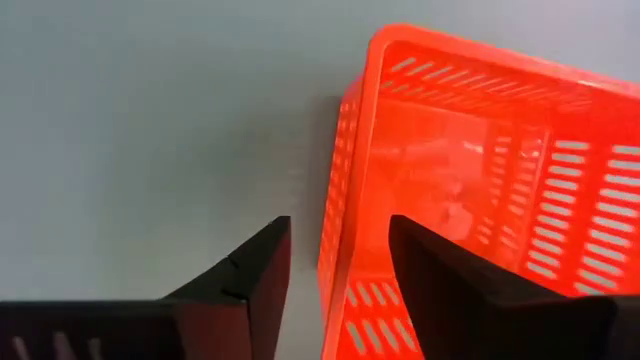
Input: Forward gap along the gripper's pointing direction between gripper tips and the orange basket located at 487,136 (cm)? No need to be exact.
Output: 7 centimeters more.
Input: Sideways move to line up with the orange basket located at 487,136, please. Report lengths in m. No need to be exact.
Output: It's 0.08 meters to the right.
